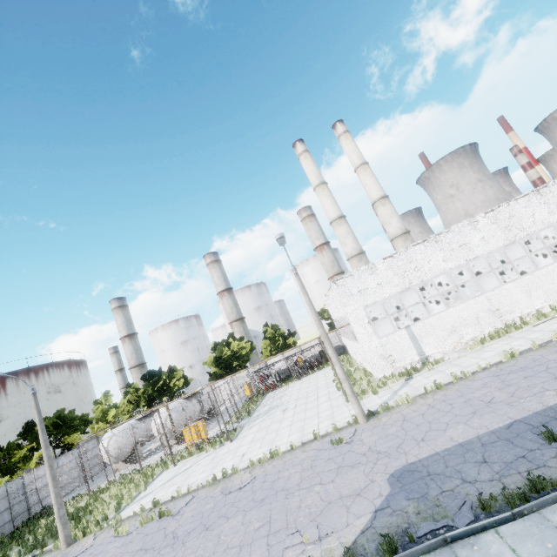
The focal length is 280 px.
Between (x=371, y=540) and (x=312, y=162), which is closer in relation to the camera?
(x=371, y=540)

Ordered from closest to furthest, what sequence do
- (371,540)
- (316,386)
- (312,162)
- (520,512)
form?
(520,512)
(371,540)
(316,386)
(312,162)

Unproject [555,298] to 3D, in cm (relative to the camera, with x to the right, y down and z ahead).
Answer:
(1885, 133, 1894)

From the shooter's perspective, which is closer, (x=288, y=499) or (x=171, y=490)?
(x=288, y=499)

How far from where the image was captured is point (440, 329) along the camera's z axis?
1955 cm

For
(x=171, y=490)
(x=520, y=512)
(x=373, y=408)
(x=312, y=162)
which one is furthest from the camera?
(x=312, y=162)

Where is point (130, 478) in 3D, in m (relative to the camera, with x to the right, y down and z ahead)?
(-12.17, 16.38, 22.84)

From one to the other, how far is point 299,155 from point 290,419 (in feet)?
126

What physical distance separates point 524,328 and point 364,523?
16.5 m

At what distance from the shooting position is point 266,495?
449 inches

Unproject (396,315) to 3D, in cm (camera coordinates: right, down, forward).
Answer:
(1199, 376, 2831)

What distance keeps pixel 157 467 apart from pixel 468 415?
22529mm

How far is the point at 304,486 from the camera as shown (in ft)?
35.7

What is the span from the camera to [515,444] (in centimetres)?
817

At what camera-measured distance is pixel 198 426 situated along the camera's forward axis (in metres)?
23.2

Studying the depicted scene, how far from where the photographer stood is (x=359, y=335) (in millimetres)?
20188

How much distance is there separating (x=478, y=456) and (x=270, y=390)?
1182 inches

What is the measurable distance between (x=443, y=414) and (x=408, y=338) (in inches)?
338

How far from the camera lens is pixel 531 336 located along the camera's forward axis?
15883mm

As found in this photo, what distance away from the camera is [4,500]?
930 inches

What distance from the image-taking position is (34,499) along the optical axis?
83.9 ft

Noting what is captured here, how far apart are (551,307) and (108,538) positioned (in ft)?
97.0
